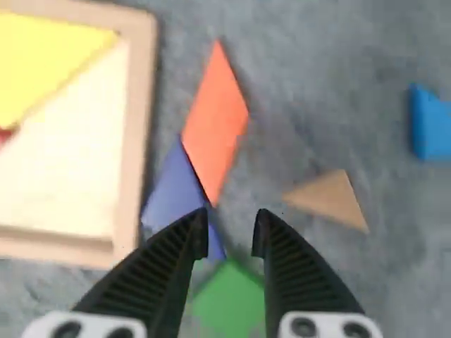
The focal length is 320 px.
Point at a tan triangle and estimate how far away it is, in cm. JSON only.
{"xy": [330, 199], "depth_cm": 16.5}
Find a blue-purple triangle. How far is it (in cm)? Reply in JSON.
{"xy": [170, 196], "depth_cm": 16.2}
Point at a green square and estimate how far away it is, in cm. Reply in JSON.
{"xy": [229, 299], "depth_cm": 17.4}
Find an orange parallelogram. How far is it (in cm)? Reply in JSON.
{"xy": [215, 123], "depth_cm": 15.3}
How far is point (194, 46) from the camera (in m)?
0.15
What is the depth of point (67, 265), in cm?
17.4
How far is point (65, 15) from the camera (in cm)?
13.8
